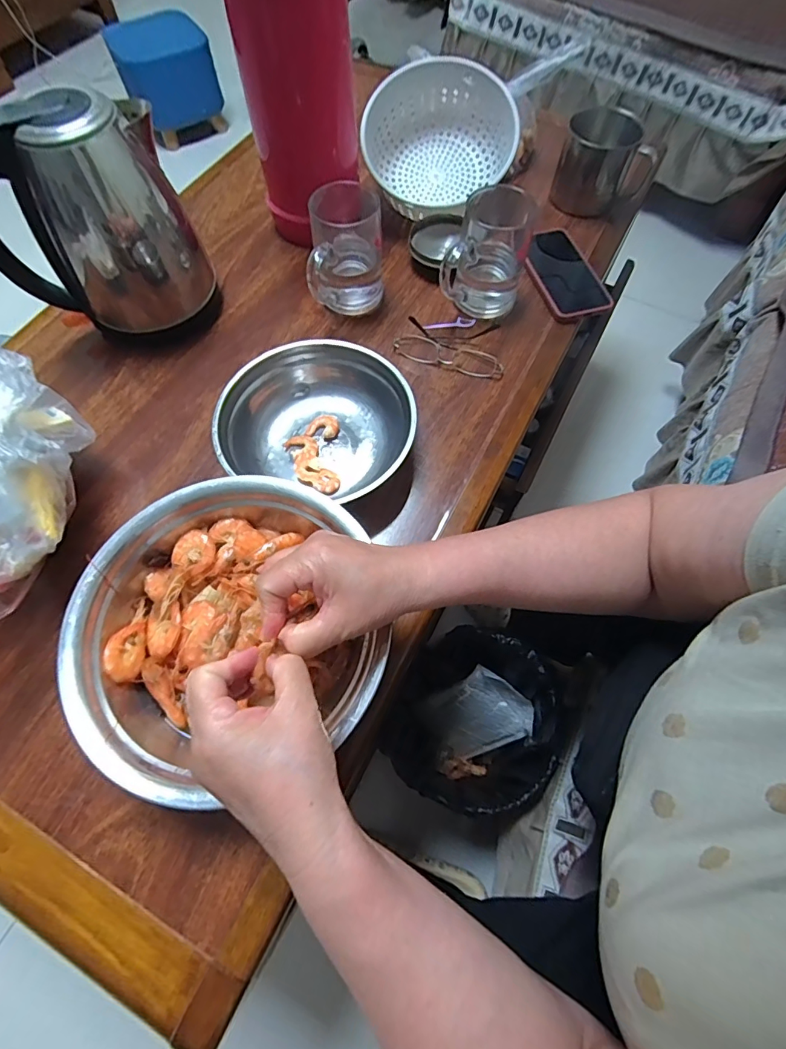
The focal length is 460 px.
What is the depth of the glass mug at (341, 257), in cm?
56.0
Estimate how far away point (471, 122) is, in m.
0.601
